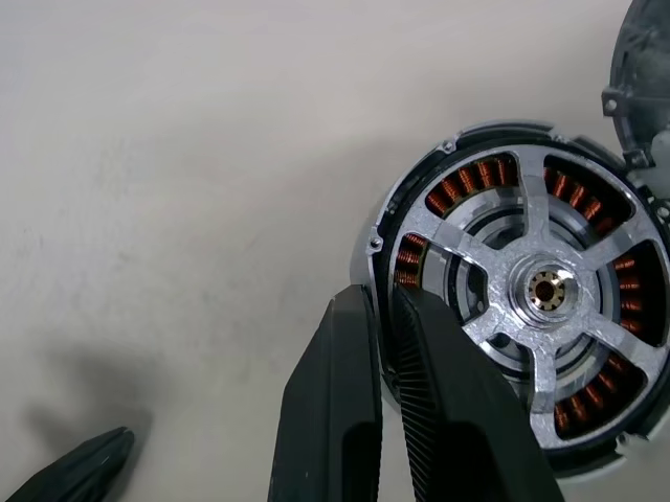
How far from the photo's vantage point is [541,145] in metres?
0.100

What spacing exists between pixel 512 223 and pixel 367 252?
0.037 meters

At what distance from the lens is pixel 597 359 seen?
97mm

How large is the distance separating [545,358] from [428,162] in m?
0.053

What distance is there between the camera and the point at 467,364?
0.218 feet

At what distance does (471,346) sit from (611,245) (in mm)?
53

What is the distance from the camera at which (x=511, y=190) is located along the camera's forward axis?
102mm

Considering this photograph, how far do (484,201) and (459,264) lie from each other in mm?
17

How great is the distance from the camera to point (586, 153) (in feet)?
0.325

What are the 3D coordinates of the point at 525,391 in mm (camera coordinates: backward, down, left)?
(-97, 33, -45)

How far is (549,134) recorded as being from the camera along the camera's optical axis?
0.101 metres

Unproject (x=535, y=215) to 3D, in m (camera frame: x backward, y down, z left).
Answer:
(-0.097, -0.008, -0.048)

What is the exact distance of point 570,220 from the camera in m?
0.101

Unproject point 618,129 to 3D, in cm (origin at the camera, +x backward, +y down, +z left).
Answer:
(-10.2, -3.1, -7.1)

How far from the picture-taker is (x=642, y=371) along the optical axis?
92 millimetres

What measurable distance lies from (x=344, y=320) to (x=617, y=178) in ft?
0.250

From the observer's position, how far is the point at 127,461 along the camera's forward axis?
21.3cm
